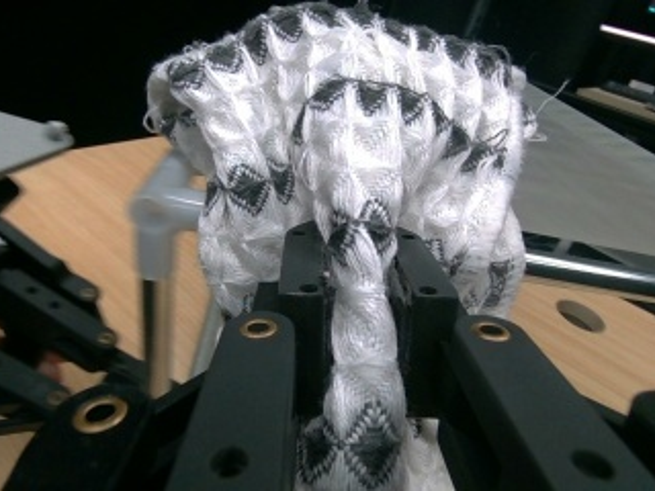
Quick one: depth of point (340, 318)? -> about 0.083m
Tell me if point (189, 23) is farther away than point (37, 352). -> yes
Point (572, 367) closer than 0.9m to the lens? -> yes
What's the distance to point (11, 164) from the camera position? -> about 0.136m
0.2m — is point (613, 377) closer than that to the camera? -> no
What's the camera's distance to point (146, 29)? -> about 1.209m
